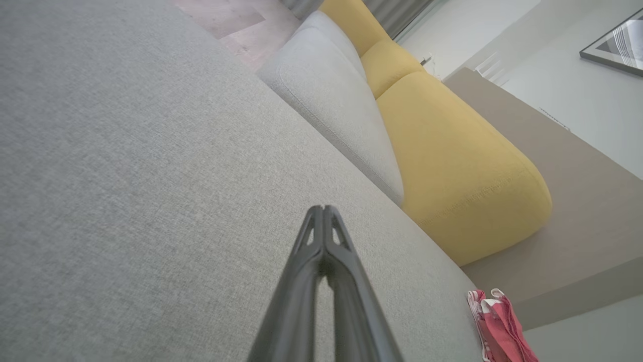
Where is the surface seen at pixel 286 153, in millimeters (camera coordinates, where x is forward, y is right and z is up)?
(306, -43, 48)

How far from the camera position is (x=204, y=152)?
21.3cm

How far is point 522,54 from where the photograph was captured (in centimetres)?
159.9

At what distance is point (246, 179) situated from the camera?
0.757 ft

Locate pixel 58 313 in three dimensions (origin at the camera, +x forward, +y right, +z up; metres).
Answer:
(0.106, -0.123, -0.057)

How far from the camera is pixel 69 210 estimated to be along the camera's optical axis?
0.419 ft

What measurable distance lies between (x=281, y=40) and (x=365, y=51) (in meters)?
0.97

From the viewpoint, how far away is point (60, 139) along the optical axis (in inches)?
5.54

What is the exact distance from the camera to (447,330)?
35.3cm

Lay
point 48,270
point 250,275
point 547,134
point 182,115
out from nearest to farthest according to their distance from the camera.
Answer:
point 48,270 < point 250,275 < point 182,115 < point 547,134

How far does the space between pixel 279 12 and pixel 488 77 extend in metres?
2.15

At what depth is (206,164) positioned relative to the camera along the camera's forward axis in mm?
207

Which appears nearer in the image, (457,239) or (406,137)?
(457,239)

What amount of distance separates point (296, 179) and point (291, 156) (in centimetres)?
3.9

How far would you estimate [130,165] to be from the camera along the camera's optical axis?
16.2 cm

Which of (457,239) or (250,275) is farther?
(457,239)

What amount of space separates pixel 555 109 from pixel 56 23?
1.86 metres

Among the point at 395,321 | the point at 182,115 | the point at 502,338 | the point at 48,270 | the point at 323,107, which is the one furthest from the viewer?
the point at 323,107

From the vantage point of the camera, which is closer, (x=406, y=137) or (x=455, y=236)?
(x=455, y=236)

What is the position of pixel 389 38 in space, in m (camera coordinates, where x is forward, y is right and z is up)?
(2.488, 0.698, 1.578)

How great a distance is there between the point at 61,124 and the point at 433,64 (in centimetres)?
237.4

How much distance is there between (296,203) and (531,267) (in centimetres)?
85.9

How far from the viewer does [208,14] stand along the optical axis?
1.26 meters
